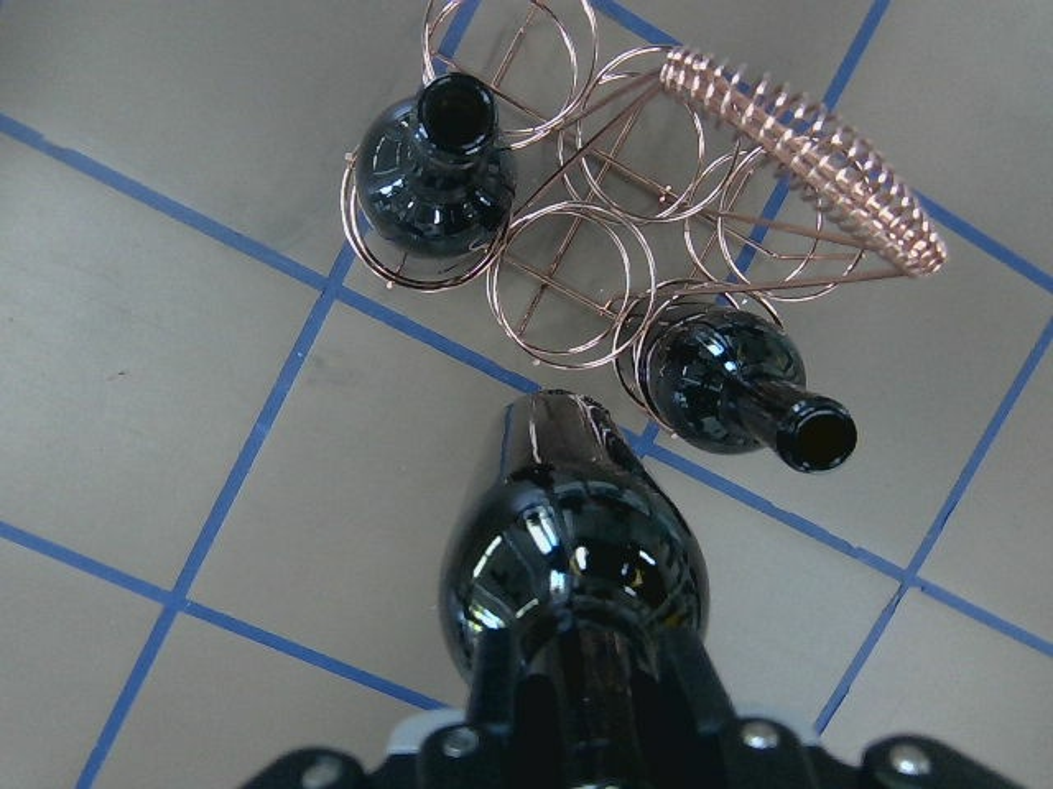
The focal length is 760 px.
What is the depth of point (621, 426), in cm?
52.2
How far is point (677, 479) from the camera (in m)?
0.533
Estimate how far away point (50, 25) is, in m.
0.443
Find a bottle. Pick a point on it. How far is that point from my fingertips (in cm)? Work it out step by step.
Where the fingertips would meet: at (587, 675), depth ≈ 16.0 cm
Bottle: at (718, 370), depth ≈ 35.0 cm
Ahead = object depth − fingertip depth = 35.0 − 16.0 = 19.0 cm
Right of the fingertips ≈ 7.3 cm
Down from the fingertips ≈ -6.9 cm
Straight-line distance = √(ahead² + right² + down²) = √(19.0² + 7.3² + (-6.9)²) = 21.5 cm
